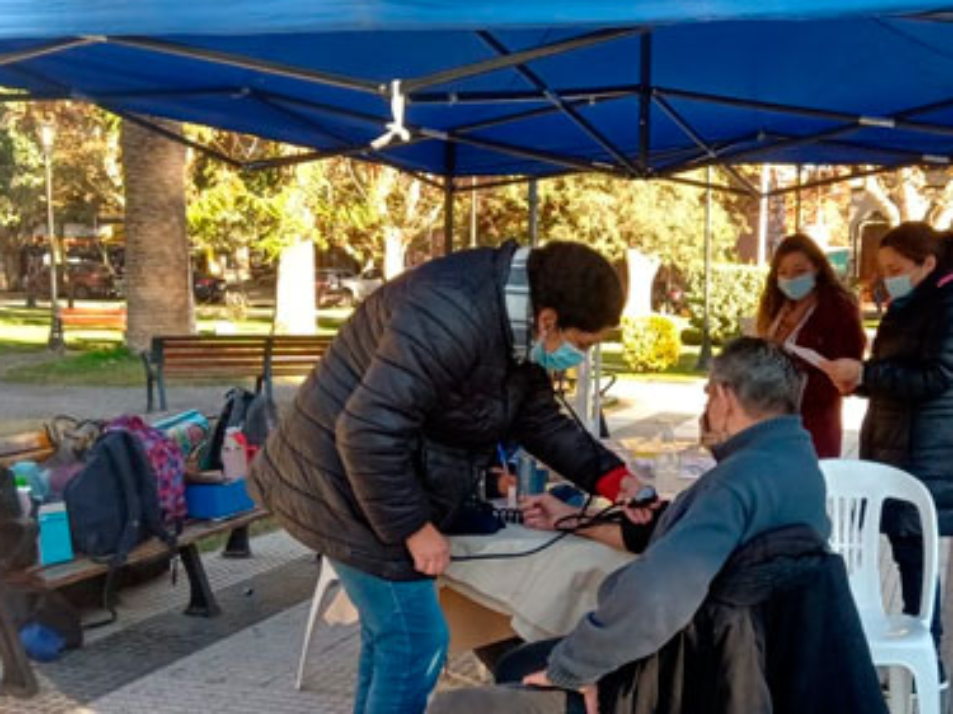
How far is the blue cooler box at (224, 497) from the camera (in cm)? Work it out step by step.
Edges: (186, 505), (253, 499)
Real size ~ 29.2 cm
Size in the image = sqrt((253 - 186)**2 + (505 - 499)**2) = 67 px
Focal length ~ 1180 px
Depth = focal length * real size / size in the image = 1180 * 29.2 / 67 = 514.3 cm
